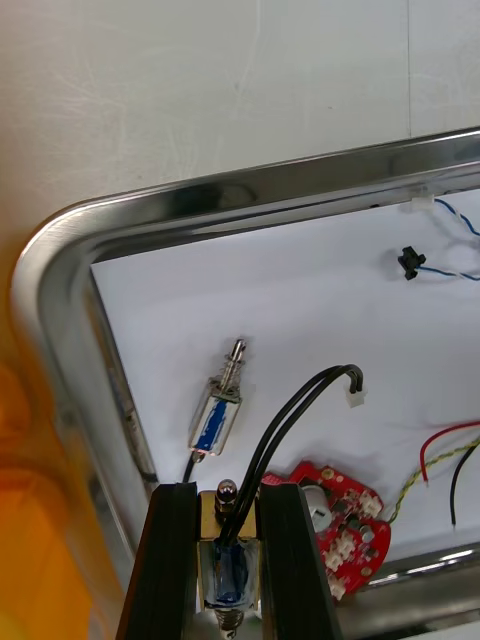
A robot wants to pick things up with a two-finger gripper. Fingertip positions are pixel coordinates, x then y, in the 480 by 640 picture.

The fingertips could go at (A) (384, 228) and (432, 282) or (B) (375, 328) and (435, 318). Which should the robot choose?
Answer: A

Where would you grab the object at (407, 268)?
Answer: [[374, 267], [437, 256]]

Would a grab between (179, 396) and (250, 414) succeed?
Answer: No

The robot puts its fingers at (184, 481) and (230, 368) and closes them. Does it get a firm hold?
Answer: No

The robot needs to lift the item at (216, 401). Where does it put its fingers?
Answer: [[175, 415], [241, 429]]

